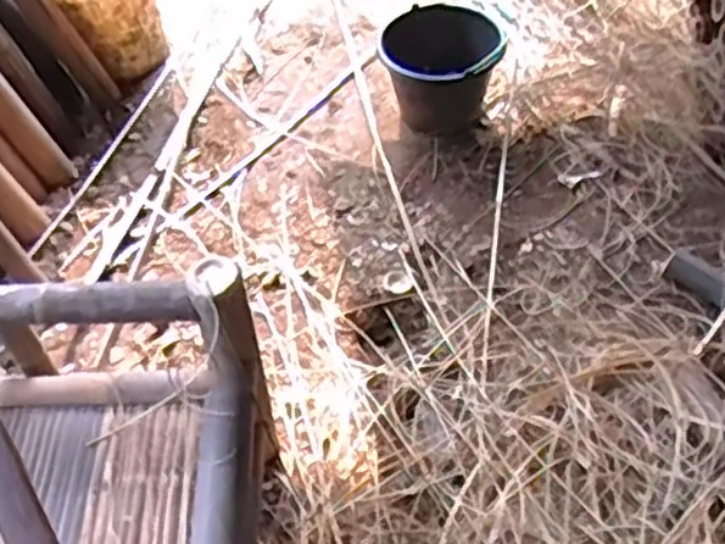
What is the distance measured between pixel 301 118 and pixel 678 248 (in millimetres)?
879

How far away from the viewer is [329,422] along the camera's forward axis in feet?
4.893

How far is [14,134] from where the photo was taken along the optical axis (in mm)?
1723

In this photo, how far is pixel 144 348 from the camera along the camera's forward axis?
5.262ft

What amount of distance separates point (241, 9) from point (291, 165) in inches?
21.40

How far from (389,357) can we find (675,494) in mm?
546

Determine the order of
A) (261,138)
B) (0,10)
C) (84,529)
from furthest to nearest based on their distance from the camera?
(261,138) → (0,10) → (84,529)

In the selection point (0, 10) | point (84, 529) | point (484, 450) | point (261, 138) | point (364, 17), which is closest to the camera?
point (84, 529)

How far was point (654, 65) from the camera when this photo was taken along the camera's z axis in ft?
5.955

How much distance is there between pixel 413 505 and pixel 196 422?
41.7 cm

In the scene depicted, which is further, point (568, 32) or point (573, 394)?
point (568, 32)

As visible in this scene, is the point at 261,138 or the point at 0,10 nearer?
the point at 0,10

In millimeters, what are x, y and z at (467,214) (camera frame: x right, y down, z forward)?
(220, -121, 1770)

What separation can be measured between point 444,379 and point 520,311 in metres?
0.228

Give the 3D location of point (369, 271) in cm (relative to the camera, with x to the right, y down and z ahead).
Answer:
(1.5, -0.1, 171.4)

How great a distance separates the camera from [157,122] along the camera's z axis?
77.26 inches

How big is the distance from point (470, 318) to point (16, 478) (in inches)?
53.35

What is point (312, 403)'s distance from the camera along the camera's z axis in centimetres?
151.5

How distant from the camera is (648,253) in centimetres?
168.5

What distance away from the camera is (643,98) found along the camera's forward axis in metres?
1.862

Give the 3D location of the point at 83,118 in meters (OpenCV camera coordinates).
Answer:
(-0.657, -0.360, 1.996)

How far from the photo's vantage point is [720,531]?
1315 millimetres

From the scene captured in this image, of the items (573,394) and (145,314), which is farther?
(573,394)
